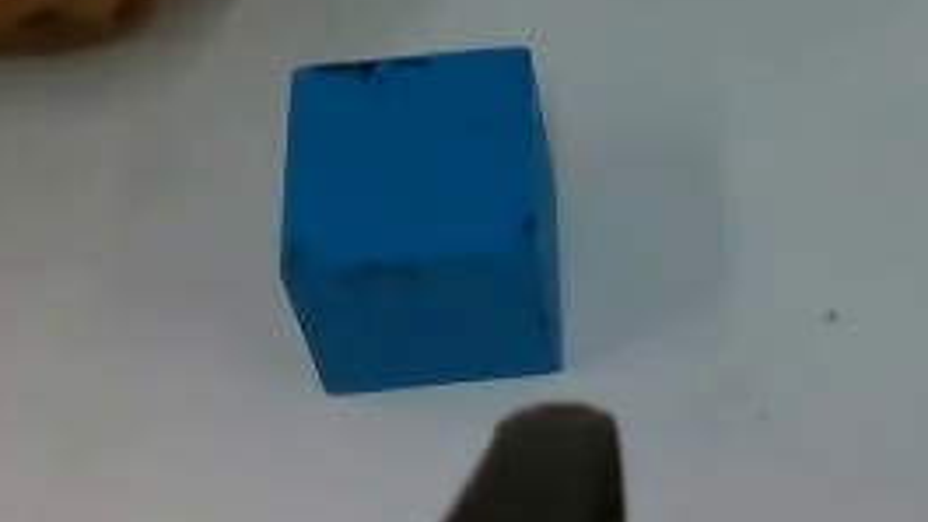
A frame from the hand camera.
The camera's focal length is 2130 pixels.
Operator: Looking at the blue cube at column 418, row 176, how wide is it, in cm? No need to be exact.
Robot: 5cm
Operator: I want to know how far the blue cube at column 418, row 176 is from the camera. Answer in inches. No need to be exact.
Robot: 16in
